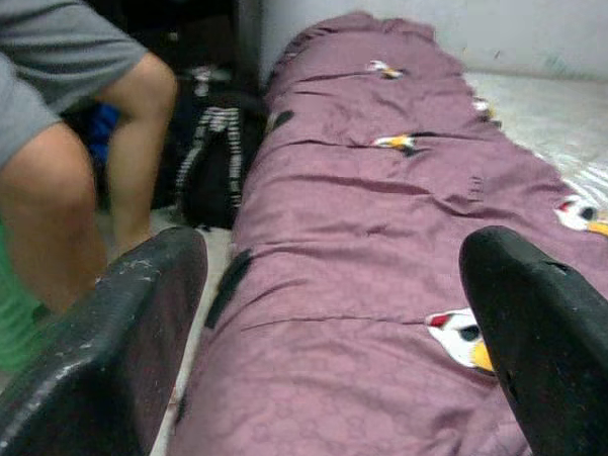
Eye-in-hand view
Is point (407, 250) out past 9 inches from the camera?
Yes.
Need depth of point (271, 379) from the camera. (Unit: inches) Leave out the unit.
12.1
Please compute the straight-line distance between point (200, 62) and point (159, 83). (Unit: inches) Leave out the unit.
9.9
